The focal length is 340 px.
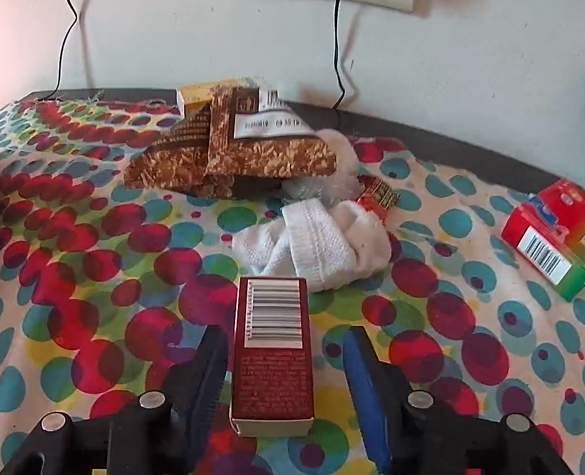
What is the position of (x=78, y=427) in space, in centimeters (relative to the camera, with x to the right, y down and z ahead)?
(-5.3, 4.6, 6.3)

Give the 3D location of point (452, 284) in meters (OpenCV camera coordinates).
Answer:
(0.090, 0.026, 0.177)

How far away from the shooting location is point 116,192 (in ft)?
0.728

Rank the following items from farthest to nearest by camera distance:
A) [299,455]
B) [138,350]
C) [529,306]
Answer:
1. [529,306]
2. [138,350]
3. [299,455]

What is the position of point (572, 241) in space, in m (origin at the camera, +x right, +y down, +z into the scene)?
(0.184, 0.000, 0.169)

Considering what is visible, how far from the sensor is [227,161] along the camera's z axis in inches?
6.82

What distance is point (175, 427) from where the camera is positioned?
6.7 centimetres

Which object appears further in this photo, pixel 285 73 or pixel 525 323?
pixel 285 73

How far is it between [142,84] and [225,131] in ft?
0.974

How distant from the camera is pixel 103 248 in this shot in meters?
0.183

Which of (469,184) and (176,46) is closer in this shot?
(469,184)

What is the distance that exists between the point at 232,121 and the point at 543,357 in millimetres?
217

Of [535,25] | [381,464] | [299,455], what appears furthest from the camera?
[535,25]

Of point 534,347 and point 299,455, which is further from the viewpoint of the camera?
point 534,347

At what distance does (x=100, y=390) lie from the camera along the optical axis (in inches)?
4.82

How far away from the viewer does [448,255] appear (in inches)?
7.61

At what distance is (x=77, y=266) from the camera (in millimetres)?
170

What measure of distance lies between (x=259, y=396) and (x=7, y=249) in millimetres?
205

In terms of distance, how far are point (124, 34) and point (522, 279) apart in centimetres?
48.6

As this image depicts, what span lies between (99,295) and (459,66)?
34.9cm

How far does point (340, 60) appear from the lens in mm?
309

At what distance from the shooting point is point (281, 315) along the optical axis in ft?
0.420

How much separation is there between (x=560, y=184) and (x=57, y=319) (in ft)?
1.188
